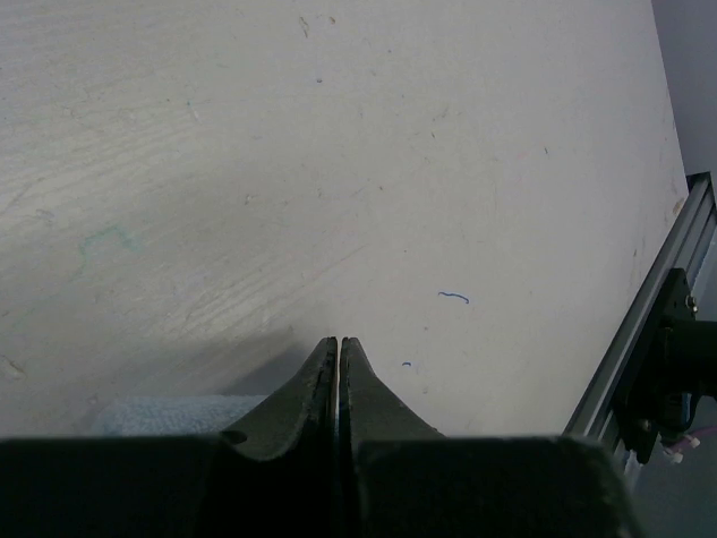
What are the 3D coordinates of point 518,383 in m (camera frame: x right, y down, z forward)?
(0.091, 0.065, 0.248)

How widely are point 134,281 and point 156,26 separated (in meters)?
0.08

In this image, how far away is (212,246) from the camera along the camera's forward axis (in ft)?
0.46

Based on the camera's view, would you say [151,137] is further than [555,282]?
No

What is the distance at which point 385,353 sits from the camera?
0.18 metres

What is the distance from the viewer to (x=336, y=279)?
0.555 ft

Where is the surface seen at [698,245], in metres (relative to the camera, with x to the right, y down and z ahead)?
(0.388, -0.027, 0.493)

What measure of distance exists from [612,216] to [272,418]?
0.35m

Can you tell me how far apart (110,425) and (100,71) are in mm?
96

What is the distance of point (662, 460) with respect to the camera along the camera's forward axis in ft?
1.28

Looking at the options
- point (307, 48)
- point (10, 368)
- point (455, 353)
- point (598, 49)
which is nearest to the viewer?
point (10, 368)

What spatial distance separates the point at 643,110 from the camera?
412 mm

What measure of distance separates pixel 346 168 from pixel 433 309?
76mm

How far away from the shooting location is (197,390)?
0.438ft

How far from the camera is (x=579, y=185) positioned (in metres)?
0.31

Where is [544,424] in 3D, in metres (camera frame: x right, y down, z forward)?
(0.113, 0.095, 0.265)

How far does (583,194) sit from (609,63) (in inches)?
5.26

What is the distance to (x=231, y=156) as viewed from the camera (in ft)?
0.47

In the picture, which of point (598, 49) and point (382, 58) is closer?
point (382, 58)

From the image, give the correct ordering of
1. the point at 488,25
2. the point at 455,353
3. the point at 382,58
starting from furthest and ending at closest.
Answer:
the point at 488,25
the point at 455,353
the point at 382,58

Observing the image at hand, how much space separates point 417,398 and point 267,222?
0.336 feet

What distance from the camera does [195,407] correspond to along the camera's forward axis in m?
0.13

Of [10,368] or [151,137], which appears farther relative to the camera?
[151,137]
